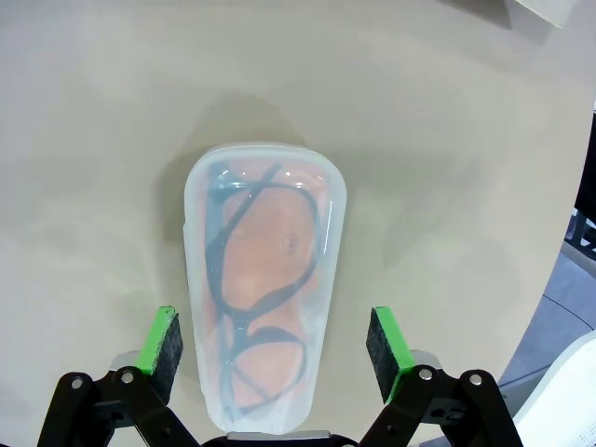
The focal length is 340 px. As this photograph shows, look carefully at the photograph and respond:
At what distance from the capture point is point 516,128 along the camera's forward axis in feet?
0.500

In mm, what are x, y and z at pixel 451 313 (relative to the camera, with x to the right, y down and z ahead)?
(101, 55, 201)

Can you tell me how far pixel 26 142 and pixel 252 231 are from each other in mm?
117

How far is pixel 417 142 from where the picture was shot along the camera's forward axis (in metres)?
0.147

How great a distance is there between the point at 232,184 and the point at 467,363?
0.229m

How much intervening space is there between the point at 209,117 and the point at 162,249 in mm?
65

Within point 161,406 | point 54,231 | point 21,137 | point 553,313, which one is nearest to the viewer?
point 161,406

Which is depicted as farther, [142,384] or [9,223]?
[9,223]

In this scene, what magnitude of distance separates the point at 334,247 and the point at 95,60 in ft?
0.454

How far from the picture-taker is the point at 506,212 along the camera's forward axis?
175mm

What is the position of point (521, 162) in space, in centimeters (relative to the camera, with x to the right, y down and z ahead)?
(12.8, -3.9, 16.2)

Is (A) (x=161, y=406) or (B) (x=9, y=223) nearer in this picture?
(A) (x=161, y=406)

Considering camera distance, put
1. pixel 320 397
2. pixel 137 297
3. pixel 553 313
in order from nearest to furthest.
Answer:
pixel 137 297, pixel 320 397, pixel 553 313

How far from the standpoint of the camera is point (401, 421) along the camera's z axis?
3.00 inches

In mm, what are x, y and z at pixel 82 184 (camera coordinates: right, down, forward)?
(-97, -20, 130)

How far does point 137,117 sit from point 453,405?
15.8 centimetres

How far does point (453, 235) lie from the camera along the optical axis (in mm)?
174

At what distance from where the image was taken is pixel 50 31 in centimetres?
9.7

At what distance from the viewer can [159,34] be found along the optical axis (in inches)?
4.33

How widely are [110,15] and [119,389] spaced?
0.138 m

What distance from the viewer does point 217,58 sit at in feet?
0.389

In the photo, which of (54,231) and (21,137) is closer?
(21,137)

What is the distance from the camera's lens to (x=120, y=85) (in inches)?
4.55
